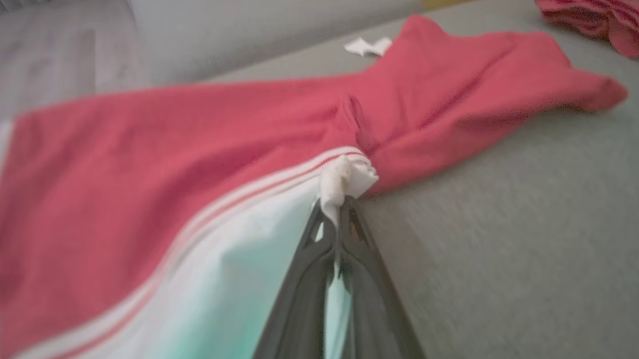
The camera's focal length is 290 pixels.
**From the camera's viewpoint, is the spot at [482, 195] closer in than the spot at [113, 318]? Return JSON.**
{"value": false}

**What's the depth to the spot at [116, 348]? Report lengths in m. Return JSON.**
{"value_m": 0.111}

**Is the spot at [65, 61] or the spot at [576, 339] the nearer one? Return JSON.**
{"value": "spot at [576, 339]"}

**how far away is the spot at [425, 211] from the camera in this shot
Report lengths in m. Return JSON.**
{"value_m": 0.149}

**What's the camera depth reading for the spot at [469, 105]? Report lengths in m. Return JSON.**
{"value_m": 0.172}

**dist the spot at [576, 339] to the spot at [65, 61]? Report lengths in m. Return JSON.**
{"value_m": 1.856}

